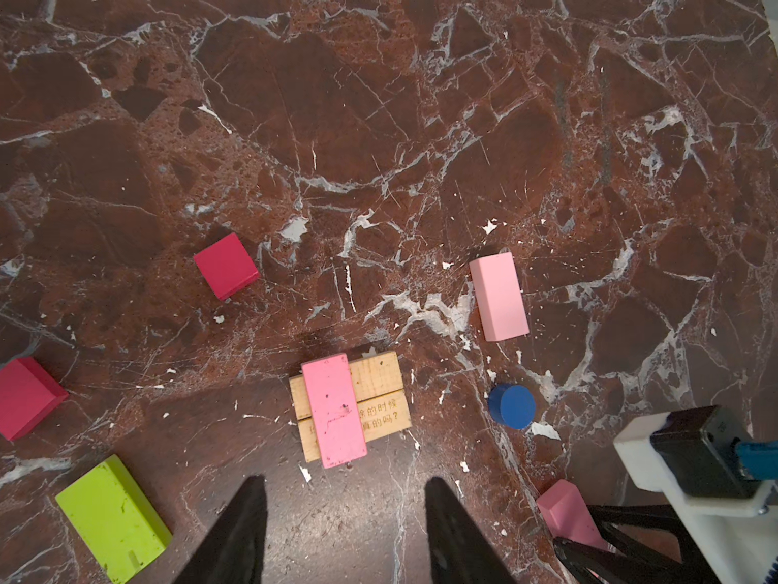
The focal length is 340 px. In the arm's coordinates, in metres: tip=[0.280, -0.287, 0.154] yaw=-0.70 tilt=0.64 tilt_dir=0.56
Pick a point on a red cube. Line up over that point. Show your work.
Red cube: at (22, 392)
Where the gripper would land: (301, 418)
Gap right in the image ≈ -0.155 m
Gap up in the image ≈ 0.019 m
Image right, in the arm's axes = (cos(yaw), sin(yaw)) = (cos(-0.70), sin(-0.70)) = (0.765, -0.644)
Image up, in the arm's axes = (-sin(yaw), cos(yaw)) = (0.644, 0.765)
Move = gap right × image right + gap up × image up = -0.155 × (0.765, -0.644) + 0.019 × (0.644, 0.765) = (-0.106, 0.114) m
New position = tip + move = (0.280, -0.287) + (-0.106, 0.114) = (0.174, -0.173) m
Length of the move = √((-0.106)² + 0.114²) = 0.156 m
Lined up already (within 0.02 m)? 0.156 ≥ 0.02, so no
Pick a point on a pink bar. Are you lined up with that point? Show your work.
Pink bar: at (327, 374)
Where the gripper would land: (301, 418)
Gap right in the image ≈ 0.014 m
Gap up in the image ≈ 0.026 m
Image right, in the arm's axes = (cos(yaw), sin(yaw)) = (cos(-0.70), sin(-0.70)) = (0.765, -0.644)
Image up, in the arm's axes = (-sin(yaw), cos(yaw)) = (0.644, 0.765)
Move = gap right × image right + gap up × image up = 0.014 × (0.765, -0.644) + 0.026 × (0.644, 0.765) = (0.027, 0.011) m
New position = tip + move = (0.280, -0.287) + (0.027, 0.011) = (0.307, -0.276) m
Length of the move = √(0.027² + 0.011²) = 0.029 m
Lined up (within 0.02 m)? 0.029 ≥ 0.02, so no
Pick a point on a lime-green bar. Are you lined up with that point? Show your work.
Lime-green bar: at (110, 512)
Where the gripper would land: (301, 418)
Gap right in the image ≈ -0.107 m
Gap up in the image ≈ -0.044 m
Image right, in the arm's axes = (cos(yaw), sin(yaw)) = (cos(-0.70), sin(-0.70)) = (0.765, -0.644)
Image up, in the arm's axes = (-sin(yaw), cos(yaw)) = (0.644, 0.765)
Move = gap right × image right + gap up × image up = -0.107 × (0.765, -0.644) + (-0.044) × (0.644, 0.765) = (-0.110, 0.035) m
New position = tip + move = (0.280, -0.287) + (-0.110, 0.035) = (0.170, -0.252) m
Length of the move = √((-0.110)² + 0.035²) = 0.115 m
Lined up (within 0.02 m)? 0.115 ≥ 0.02, so no
